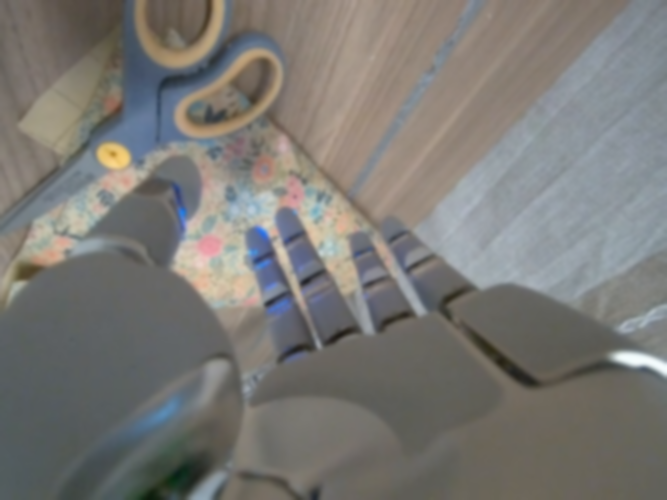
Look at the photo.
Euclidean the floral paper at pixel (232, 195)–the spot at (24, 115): 12.2 cm.
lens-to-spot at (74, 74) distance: 14.2 cm.
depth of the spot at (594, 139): 42.2 cm.
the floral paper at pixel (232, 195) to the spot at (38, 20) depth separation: 11.3 cm.
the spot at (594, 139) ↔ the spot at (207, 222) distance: 47.3 cm.
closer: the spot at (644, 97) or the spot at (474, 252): The spot at (644, 97).
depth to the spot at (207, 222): 24.0 cm.
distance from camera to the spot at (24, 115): 14.2 cm.
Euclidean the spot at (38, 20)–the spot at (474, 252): 57.8 cm.
